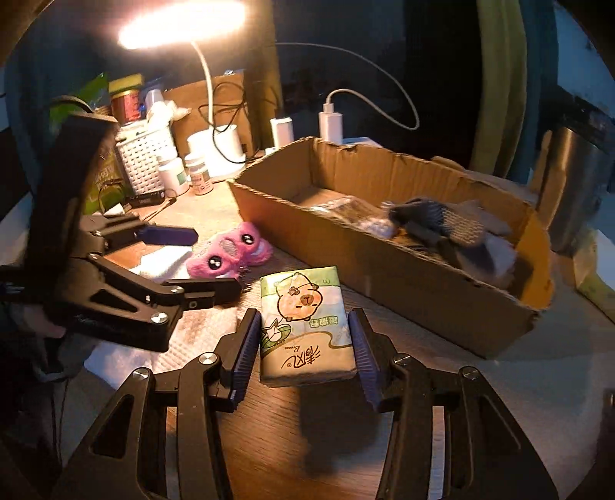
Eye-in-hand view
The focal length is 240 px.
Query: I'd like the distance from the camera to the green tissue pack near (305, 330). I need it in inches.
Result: Around 4.3 inches.
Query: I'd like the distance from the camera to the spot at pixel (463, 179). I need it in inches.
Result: Around 6.8 inches.
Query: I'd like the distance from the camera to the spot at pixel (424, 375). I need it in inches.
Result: Around 2.6 inches.
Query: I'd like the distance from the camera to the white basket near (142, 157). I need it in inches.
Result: Around 12.0 inches.
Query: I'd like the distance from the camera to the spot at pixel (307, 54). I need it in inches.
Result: Around 16.9 inches.
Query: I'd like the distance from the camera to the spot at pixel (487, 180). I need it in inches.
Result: Around 12.1 inches.
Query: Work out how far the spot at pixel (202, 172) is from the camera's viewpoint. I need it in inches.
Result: Around 12.2 inches.
